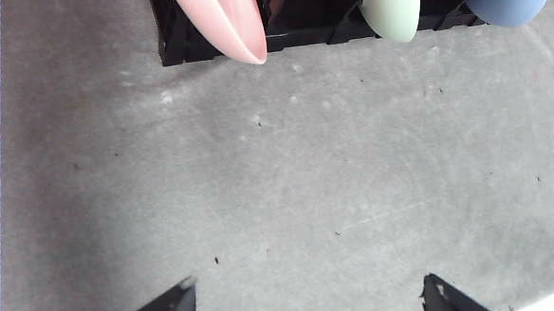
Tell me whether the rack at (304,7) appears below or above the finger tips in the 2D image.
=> above
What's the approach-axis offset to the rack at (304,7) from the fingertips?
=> 0.331 m
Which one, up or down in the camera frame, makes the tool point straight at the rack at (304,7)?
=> up
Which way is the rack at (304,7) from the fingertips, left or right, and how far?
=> 0.007 m left
